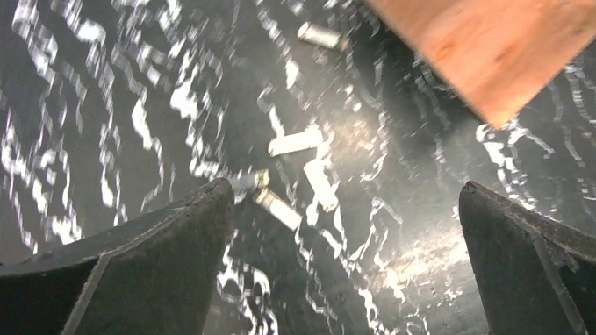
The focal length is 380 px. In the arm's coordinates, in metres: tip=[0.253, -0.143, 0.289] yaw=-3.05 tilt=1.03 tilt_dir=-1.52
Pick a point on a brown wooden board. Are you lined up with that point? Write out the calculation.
Brown wooden board: pixel (465, 2)
Where the gripper would land if it went straight down: (334, 195)
Gap right in the picture ≈ 0.152 m
Gap up in the picture ≈ 0.225 m
Picture right, in the arm's axes = (cos(yaw), sin(yaw)) = (cos(-3.05), sin(-3.05)) = (-0.996, -0.091)
Picture up, in the arm's axes = (-sin(yaw), cos(yaw)) = (0.091, -0.996)
Move = gap right × picture right + gap up × picture up = 0.152 × (-0.996, -0.091) + 0.225 × (0.091, -0.996) = (-0.131, -0.238) m
Target = tip + move = (0.253, -0.143) + (-0.131, -0.238) = (0.122, -0.381) m
Distance to move = √((-0.131)² + (-0.238)²) = 0.272 m
Lined up (within 0.02 m)? 0.272 ≥ 0.02, so no
